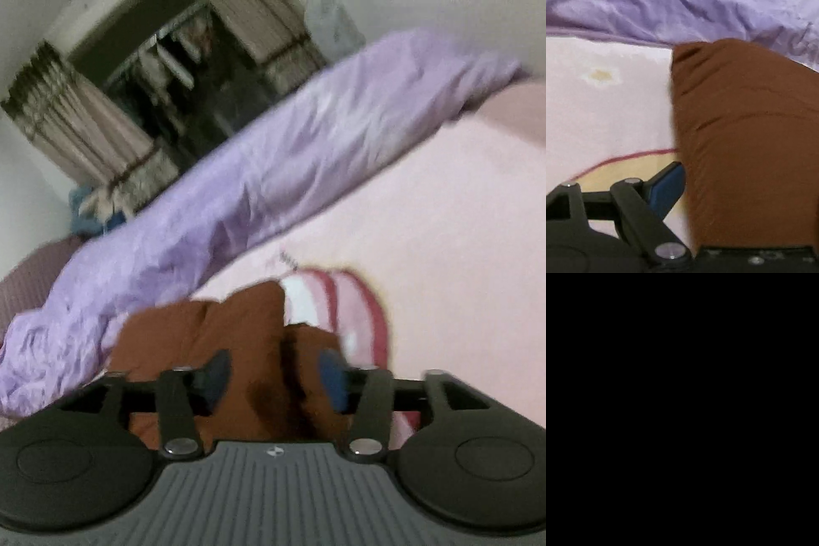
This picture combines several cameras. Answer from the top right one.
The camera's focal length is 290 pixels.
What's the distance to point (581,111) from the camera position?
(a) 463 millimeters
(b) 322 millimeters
b
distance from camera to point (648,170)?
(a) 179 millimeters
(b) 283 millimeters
b
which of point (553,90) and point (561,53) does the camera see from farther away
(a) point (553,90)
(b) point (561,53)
b
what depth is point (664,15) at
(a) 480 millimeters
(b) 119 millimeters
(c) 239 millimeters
a
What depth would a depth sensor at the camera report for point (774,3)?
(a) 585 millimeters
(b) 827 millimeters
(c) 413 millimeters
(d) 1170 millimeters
a
